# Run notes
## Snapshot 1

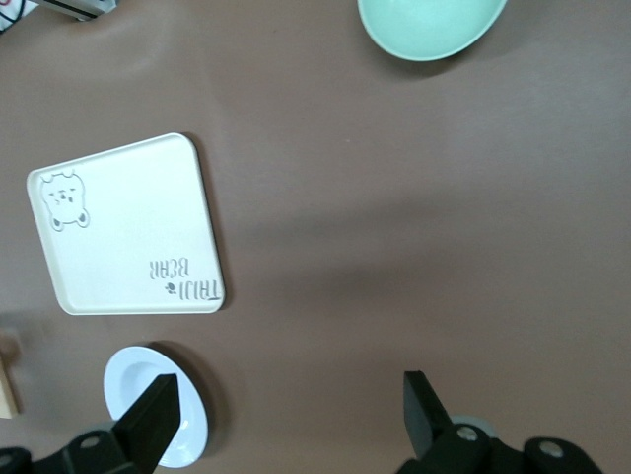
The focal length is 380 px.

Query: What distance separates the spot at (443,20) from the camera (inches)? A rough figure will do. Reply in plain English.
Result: The spot at (443,20) sits about 15 in away.
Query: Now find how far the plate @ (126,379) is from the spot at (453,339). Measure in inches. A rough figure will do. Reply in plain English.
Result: Approximately 22 in.
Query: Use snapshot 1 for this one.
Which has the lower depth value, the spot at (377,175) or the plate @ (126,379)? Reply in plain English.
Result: The spot at (377,175).
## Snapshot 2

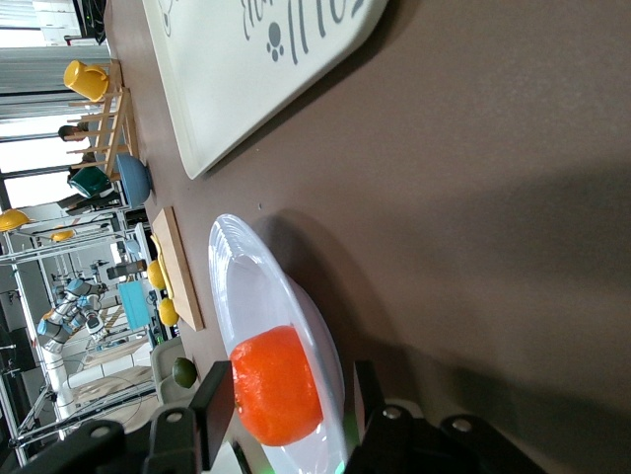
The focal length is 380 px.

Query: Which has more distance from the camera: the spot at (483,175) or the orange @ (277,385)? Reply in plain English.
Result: The orange @ (277,385) sits farther back.
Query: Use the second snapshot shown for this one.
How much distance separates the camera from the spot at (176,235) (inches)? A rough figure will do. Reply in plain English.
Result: Maybe 28 in.
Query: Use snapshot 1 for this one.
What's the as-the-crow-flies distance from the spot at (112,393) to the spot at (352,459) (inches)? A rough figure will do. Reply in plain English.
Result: Straight line: 17 in.
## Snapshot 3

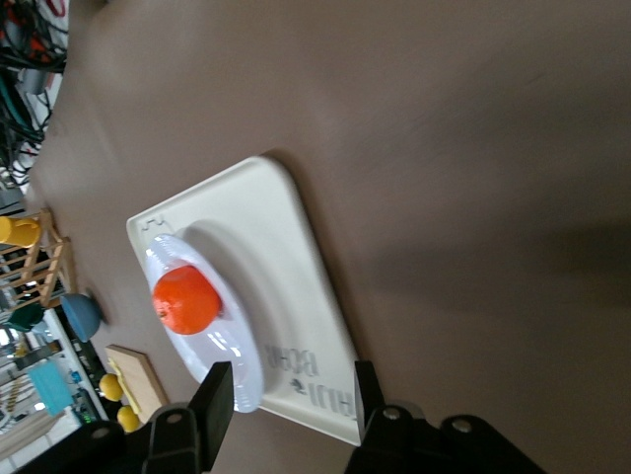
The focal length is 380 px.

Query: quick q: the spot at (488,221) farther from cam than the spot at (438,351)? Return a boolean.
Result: false
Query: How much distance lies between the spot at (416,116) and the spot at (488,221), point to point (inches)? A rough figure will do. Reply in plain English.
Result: It's about 3 in.
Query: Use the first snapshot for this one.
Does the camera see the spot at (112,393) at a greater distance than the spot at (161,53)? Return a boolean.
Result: true
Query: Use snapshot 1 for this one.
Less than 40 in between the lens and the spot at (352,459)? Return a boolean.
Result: true
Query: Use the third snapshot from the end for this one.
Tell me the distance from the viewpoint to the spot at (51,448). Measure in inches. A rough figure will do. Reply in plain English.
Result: Roughly 33 in from the viewpoint.
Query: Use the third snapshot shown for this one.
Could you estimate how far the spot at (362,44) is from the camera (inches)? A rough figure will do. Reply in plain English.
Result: Close to 8 in.
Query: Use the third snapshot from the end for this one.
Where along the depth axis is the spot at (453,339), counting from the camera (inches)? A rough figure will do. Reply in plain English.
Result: 18 in.
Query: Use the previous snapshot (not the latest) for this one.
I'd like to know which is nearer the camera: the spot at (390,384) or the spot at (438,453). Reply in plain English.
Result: I'd say the spot at (438,453).
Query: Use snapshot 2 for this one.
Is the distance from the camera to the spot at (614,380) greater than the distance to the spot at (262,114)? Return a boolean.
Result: false
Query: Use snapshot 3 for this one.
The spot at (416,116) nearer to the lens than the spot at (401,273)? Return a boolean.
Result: true
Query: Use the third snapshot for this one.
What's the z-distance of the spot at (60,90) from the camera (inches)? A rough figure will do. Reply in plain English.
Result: About 23 in from the camera.
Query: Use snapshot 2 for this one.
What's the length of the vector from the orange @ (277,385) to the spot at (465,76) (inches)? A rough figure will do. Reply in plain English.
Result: roughly 7 in
